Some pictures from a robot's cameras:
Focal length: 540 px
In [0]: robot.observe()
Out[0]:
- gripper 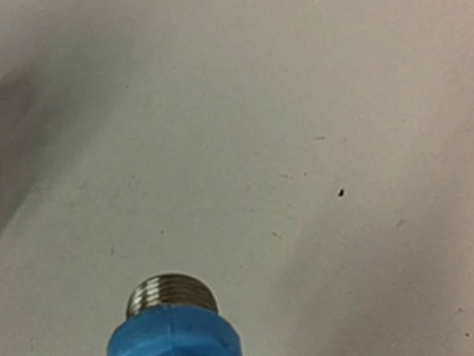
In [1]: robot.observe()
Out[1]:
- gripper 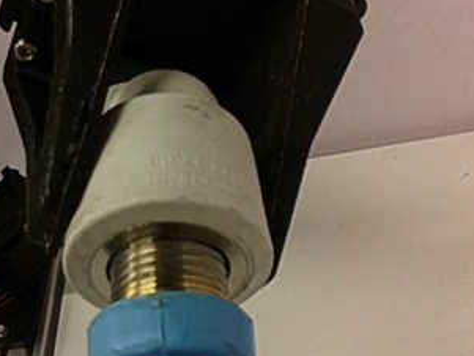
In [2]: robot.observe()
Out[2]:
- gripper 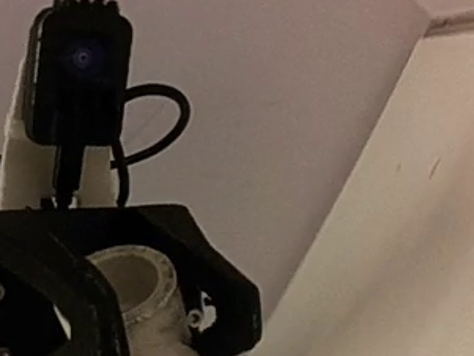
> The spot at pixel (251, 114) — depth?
67.2 centimetres
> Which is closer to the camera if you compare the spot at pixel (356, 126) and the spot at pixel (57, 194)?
The spot at pixel (57, 194)
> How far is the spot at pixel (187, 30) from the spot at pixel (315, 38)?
16.9 centimetres
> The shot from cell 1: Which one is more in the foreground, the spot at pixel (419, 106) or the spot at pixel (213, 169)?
The spot at pixel (213, 169)
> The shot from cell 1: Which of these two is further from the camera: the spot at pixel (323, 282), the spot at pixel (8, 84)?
The spot at pixel (323, 282)
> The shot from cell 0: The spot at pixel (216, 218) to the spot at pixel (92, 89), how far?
12.9 centimetres
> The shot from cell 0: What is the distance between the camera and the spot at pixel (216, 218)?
29.3 centimetres
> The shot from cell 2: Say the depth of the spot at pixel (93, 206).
20.3 centimetres
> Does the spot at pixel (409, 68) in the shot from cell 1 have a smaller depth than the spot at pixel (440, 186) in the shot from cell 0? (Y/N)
N
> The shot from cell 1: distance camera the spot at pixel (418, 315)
49.4 centimetres
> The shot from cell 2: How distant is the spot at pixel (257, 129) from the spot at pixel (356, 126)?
14.3 centimetres
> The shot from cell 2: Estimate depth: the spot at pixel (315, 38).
68.8 centimetres
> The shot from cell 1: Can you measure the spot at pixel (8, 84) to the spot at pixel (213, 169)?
7.8 centimetres
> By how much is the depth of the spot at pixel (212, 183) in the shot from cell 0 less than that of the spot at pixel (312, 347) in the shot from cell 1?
18.0 centimetres
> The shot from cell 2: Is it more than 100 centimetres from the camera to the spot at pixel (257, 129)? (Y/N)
N
